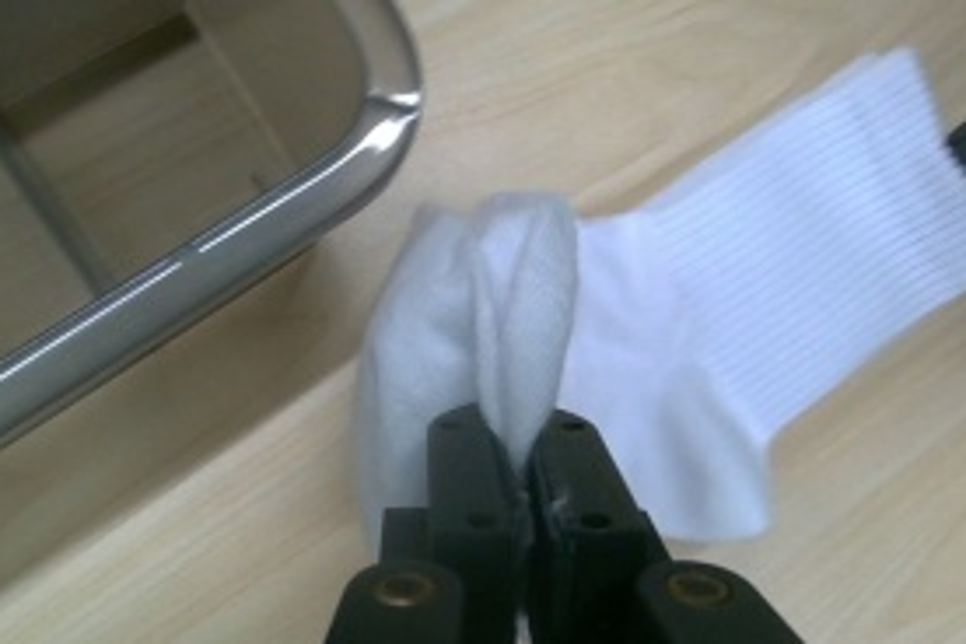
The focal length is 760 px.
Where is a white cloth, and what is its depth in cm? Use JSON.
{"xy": [673, 320], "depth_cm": 20.9}
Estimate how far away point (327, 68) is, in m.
0.132
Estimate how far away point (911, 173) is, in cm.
22.6
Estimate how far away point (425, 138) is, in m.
0.206
